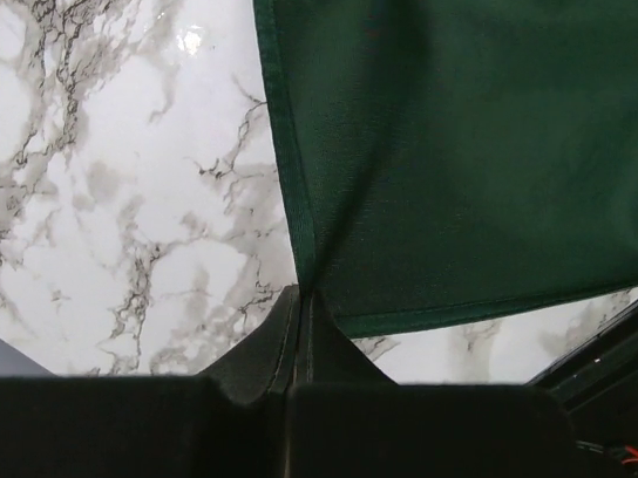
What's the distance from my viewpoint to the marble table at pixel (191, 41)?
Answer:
Roughly 22.5cm.
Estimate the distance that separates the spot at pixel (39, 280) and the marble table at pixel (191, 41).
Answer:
Somewhere around 21.9cm.
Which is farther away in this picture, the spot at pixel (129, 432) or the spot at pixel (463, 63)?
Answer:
That's the spot at pixel (463, 63).
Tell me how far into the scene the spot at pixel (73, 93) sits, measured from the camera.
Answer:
I'd estimate 25.7cm.
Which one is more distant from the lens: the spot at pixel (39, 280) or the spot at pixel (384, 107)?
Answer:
Farther: the spot at pixel (39, 280)
